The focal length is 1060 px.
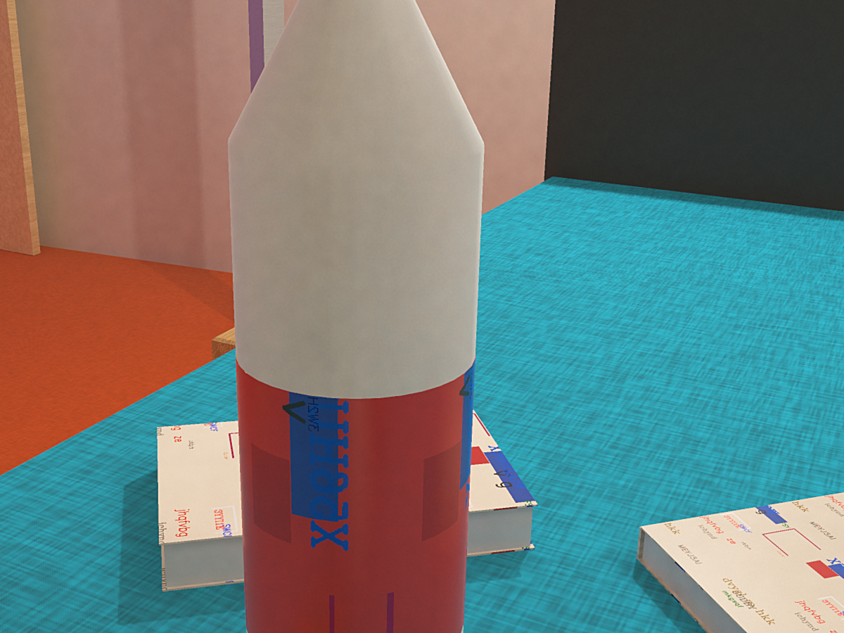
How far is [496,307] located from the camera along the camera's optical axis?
3.001ft

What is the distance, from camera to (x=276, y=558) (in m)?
0.381

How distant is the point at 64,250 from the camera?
3387 mm

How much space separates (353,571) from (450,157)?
0.148 meters

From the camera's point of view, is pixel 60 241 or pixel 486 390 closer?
pixel 486 390

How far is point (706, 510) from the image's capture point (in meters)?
0.594

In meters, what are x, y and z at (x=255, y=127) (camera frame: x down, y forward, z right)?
(-0.061, 0.339, -0.053)

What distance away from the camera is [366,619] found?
380mm

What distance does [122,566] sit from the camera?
1.735 ft

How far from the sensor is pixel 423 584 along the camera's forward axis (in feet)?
1.262

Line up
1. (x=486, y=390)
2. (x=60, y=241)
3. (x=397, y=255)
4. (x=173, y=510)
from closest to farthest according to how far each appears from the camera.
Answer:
(x=397, y=255), (x=173, y=510), (x=486, y=390), (x=60, y=241)

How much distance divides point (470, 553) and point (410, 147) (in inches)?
11.00

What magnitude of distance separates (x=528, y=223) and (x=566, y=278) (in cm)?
20.6

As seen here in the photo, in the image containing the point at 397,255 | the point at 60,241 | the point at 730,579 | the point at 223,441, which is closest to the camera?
the point at 397,255

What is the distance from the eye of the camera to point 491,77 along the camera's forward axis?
274.1 cm

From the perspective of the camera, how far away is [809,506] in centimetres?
56.3

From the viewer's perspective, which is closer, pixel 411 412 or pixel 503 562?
pixel 411 412

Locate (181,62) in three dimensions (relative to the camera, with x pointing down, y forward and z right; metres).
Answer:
(-0.730, 3.048, -0.693)

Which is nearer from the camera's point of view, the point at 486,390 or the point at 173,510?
the point at 173,510

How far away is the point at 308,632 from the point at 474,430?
0.838 feet

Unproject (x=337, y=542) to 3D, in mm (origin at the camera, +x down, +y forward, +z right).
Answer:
(79, 368, -29)

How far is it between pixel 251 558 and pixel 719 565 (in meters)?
0.236

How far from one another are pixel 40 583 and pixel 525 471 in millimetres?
277
